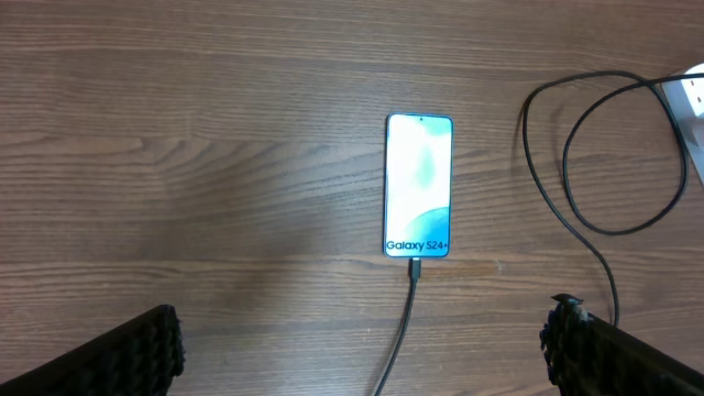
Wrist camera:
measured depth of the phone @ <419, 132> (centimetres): 39.4
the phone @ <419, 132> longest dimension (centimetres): 15.6
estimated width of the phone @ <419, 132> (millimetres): 73
